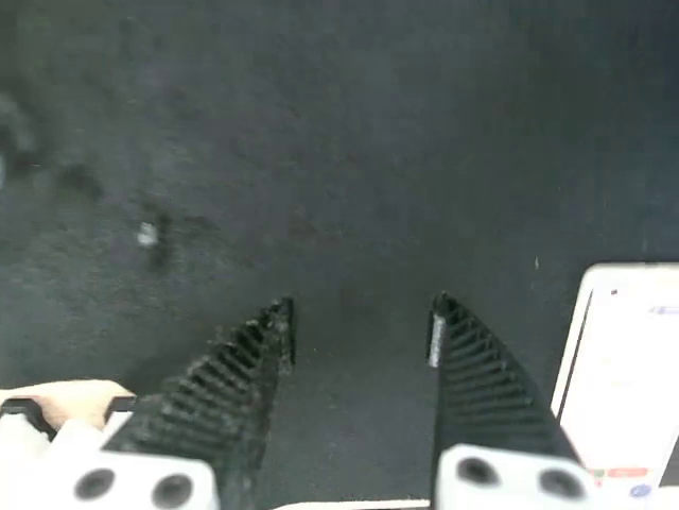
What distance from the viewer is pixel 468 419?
3.55 inches

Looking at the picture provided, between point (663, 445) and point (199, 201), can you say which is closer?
point (199, 201)

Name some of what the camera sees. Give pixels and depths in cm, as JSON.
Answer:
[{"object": "white card", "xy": [625, 361], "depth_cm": 24.9}]

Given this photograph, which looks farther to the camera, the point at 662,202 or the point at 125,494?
the point at 662,202

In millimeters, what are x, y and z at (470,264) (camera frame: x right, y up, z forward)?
(66, -5, 229)

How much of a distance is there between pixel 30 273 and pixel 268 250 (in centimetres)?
10.8

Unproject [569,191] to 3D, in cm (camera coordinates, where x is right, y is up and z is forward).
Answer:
(10.6, 2.7, 21.6)

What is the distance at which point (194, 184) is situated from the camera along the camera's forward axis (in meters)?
0.208

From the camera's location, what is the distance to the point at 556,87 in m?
0.199

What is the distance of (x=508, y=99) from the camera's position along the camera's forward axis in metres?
0.200

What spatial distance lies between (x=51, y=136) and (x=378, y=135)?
0.133 m

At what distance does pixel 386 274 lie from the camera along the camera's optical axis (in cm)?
22.9

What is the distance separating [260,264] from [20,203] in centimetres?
10.4

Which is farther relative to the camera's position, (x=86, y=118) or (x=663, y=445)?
(x=663, y=445)

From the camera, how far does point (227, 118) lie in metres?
0.198

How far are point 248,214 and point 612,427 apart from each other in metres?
0.227

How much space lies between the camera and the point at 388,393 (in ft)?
0.842

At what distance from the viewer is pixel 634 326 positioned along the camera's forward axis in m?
0.241
